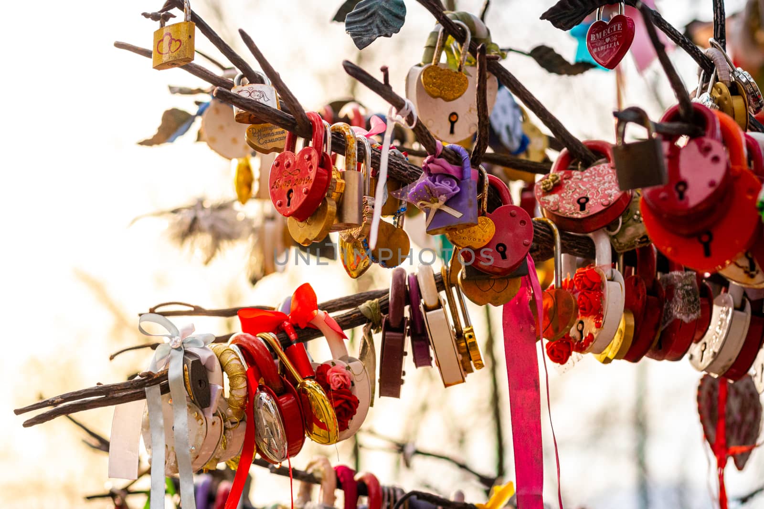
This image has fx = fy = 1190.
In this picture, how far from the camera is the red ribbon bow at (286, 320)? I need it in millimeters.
964 millimeters or so.

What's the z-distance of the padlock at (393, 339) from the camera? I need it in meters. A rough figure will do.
About 0.99 meters from the camera.

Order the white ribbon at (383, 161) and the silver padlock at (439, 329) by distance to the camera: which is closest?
Going with the white ribbon.

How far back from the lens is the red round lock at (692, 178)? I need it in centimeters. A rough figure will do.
The depth is 70 centimeters.

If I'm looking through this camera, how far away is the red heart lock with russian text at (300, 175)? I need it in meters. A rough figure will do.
Depth: 0.83 meters.

